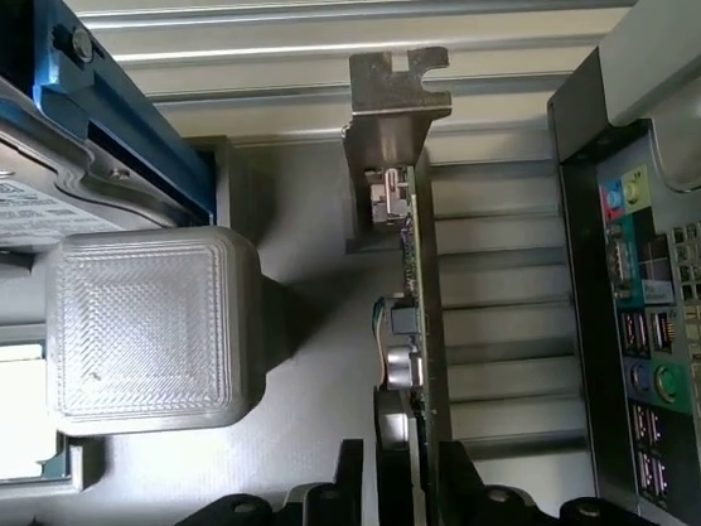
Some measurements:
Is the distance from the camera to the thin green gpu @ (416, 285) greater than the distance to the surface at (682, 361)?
No
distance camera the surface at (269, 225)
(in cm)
21.3 cm
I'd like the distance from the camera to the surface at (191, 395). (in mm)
67 mm
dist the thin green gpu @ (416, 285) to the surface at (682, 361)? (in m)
0.098 m
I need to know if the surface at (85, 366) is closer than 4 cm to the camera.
No
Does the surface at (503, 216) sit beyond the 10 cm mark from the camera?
Yes
